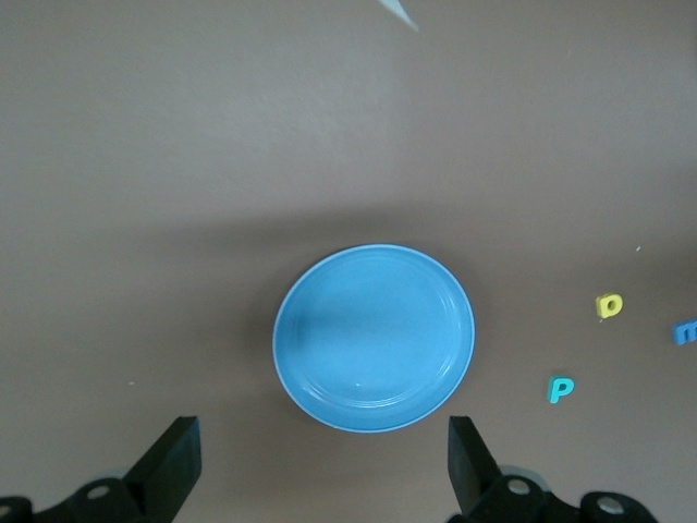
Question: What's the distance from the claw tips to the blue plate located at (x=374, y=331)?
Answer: 26 cm

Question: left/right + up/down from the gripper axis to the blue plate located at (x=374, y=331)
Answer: right: 3 cm, down: 3 cm

